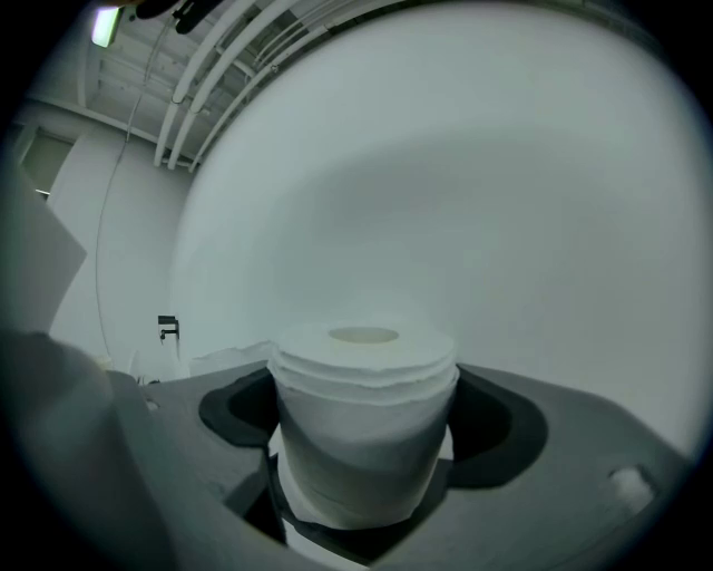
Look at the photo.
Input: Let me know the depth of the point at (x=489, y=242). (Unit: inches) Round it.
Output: around 4 inches
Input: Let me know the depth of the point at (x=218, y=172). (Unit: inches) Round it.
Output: around 22 inches
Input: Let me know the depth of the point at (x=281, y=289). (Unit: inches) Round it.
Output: around 8 inches
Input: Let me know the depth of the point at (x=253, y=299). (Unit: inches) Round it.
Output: around 10 inches
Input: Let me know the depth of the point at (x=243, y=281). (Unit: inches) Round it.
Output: around 10 inches
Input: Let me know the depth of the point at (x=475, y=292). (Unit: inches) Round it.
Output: around 4 inches
